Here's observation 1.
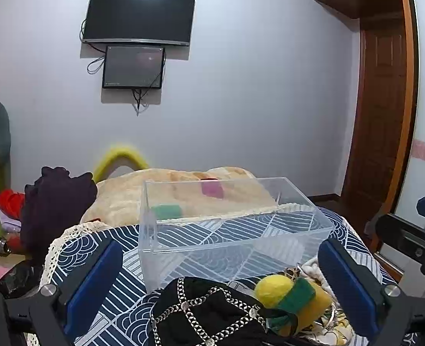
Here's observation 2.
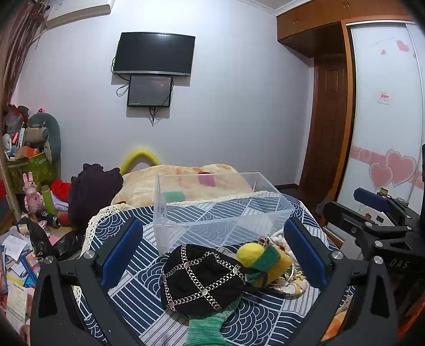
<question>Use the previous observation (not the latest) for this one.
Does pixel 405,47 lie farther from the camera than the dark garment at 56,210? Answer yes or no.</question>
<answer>Yes.</answer>
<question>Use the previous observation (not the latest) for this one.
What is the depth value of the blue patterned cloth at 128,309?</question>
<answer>That's 0.23 metres.</answer>
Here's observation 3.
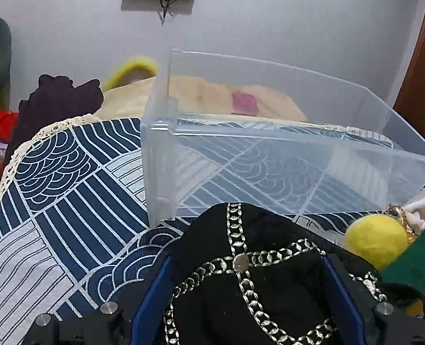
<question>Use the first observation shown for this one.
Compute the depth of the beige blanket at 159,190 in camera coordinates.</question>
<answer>Approximately 0.38 metres.</answer>
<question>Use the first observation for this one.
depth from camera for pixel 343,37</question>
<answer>Its depth is about 1.87 metres.</answer>
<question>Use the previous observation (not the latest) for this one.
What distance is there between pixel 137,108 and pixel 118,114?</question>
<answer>Close to 0.18 metres.</answer>
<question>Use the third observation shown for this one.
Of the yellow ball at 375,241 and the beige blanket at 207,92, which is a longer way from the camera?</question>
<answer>The beige blanket is further.</answer>
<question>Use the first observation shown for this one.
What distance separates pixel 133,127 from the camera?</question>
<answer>Around 1.55 metres.</answer>
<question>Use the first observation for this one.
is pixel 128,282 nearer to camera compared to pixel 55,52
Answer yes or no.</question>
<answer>Yes.</answer>
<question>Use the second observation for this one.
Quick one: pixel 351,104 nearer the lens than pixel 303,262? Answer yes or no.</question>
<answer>No.</answer>
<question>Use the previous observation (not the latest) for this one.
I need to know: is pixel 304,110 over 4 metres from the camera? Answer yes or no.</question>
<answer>No.</answer>
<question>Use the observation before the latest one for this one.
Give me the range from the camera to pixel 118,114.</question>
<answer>That's 1.34 metres.</answer>
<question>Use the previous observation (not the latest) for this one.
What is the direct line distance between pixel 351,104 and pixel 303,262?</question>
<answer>My estimate is 1.52 metres.</answer>
